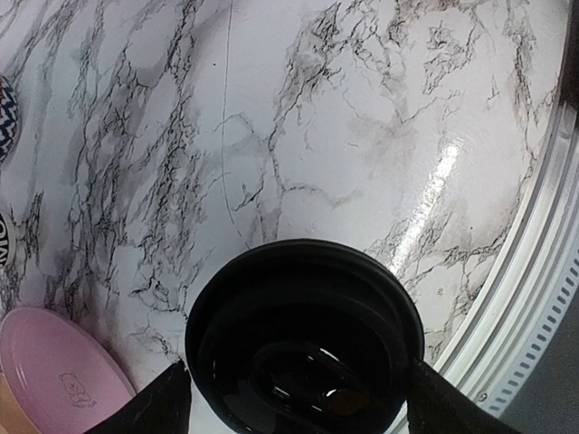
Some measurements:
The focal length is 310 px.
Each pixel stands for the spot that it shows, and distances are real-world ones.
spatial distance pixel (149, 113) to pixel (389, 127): 18.2 cm
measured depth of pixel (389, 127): 20.6 cm
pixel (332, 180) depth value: 21.0 cm
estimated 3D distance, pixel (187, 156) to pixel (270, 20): 12.4 cm
